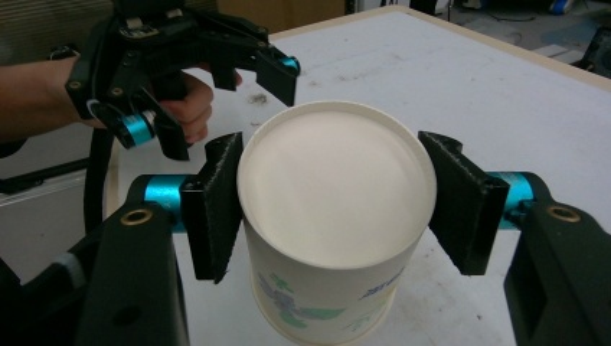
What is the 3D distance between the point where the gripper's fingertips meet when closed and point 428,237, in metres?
0.142

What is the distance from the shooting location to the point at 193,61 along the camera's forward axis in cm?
21.9

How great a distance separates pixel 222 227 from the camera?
8.4 cm

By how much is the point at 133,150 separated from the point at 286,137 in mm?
295

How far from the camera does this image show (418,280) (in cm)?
20.1

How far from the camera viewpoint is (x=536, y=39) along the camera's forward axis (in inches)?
75.66

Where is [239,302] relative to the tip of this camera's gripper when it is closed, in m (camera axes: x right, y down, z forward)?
(-0.051, 0.075, 0.089)

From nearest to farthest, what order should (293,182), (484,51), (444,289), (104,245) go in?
(104,245) → (293,182) → (444,289) → (484,51)

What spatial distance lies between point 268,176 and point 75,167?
1436 millimetres

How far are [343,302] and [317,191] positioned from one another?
0.110ft

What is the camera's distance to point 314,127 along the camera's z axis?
9.5 cm

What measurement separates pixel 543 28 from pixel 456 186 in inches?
105.02

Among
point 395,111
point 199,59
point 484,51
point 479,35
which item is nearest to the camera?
point 199,59

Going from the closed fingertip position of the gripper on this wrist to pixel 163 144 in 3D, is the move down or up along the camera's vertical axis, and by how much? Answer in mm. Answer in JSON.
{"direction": "up", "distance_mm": 23}

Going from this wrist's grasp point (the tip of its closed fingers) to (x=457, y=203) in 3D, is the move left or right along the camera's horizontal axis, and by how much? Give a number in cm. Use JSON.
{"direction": "right", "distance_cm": 3.2}

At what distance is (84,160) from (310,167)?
4.735 ft

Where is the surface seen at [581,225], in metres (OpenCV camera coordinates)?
(0.058, 0.011, 0.065)

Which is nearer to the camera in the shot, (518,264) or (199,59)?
(518,264)

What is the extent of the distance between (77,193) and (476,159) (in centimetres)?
133.3

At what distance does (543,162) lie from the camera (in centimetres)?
26.8

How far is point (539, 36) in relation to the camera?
6.405 ft

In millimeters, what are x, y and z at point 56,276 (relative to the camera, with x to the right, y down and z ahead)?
(-50, 21, 63)

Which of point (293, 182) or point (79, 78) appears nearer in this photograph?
point (293, 182)

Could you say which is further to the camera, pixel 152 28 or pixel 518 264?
pixel 152 28

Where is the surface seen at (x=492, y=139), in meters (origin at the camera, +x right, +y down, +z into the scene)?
(0.178, -0.033, 0.296)

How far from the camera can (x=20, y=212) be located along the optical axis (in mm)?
1109

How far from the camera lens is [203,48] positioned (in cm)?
21.4
